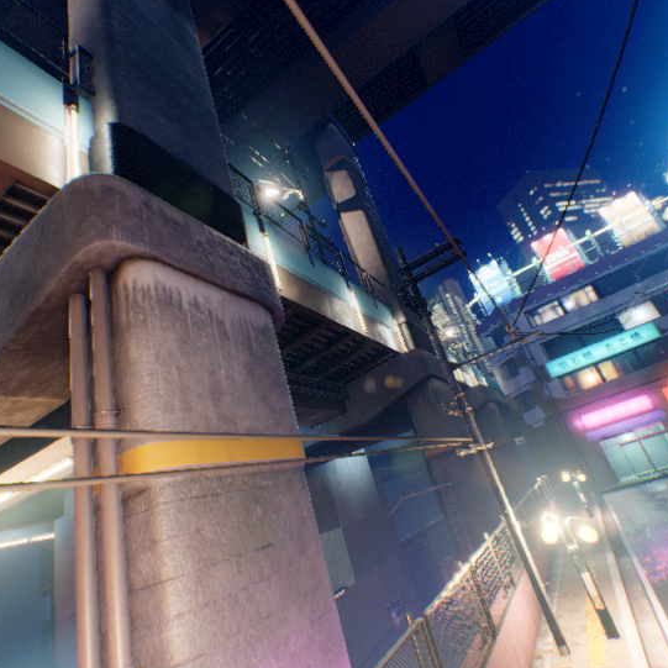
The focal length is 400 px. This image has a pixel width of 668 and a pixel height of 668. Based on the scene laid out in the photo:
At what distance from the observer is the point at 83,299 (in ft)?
19.7

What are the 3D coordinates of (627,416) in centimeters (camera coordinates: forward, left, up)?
(2811, -2163, -612)

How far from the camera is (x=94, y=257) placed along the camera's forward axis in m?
5.70

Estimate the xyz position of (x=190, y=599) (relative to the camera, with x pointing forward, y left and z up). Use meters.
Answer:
(4.36, 1.58, -2.94)

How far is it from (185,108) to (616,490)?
103ft

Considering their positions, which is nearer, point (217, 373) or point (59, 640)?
point (217, 373)

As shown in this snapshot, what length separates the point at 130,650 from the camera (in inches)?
158

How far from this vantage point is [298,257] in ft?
41.7

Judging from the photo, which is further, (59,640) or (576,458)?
(576,458)

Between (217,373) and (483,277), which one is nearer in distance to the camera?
(217,373)

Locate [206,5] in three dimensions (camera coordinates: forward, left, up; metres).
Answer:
(17.29, 5.35, 13.86)

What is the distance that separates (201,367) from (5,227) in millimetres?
4421

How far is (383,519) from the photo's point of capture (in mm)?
27671

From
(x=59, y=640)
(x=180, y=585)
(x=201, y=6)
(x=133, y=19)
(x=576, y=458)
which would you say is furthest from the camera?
(x=576, y=458)

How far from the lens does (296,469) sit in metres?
6.85

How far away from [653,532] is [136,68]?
21.0 m

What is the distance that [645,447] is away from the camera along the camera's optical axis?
29.3 m

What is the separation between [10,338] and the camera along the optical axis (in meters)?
6.04

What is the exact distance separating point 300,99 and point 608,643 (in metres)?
24.9

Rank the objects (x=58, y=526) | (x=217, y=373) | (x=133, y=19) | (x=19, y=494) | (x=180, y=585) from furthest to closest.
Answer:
(x=58, y=526) → (x=19, y=494) → (x=133, y=19) → (x=217, y=373) → (x=180, y=585)

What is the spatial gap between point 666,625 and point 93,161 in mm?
14083

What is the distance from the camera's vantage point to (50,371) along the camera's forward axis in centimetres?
685

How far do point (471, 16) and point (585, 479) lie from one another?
101 ft
